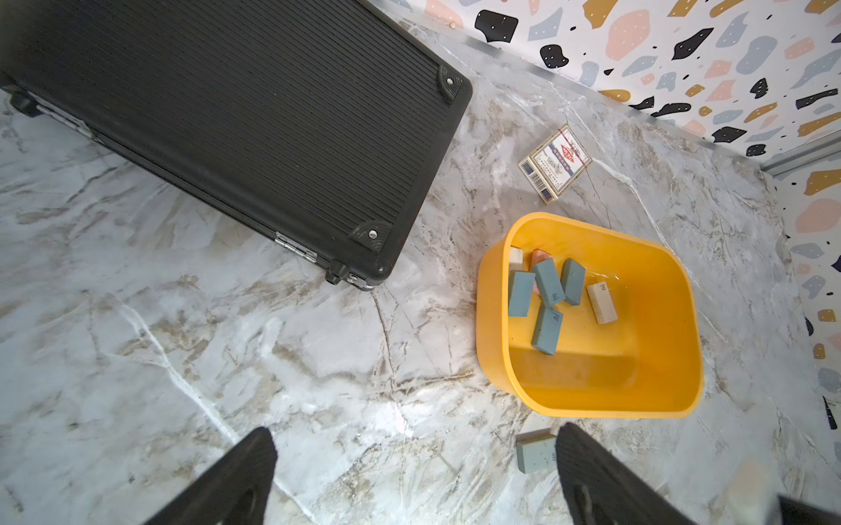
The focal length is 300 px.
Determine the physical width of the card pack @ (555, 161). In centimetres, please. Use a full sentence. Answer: The card pack @ (555, 161) is approximately 5.6 cm in width.
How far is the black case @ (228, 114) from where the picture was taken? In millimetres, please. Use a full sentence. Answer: From the lens, the black case @ (228, 114) is about 201 mm away.
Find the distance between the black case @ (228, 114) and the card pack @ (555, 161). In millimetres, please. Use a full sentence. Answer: The direct distance between the black case @ (228, 114) and the card pack @ (555, 161) works out to 332 mm.
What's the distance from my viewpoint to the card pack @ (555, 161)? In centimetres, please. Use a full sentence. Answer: From the lens, the card pack @ (555, 161) is about 35.3 cm away.
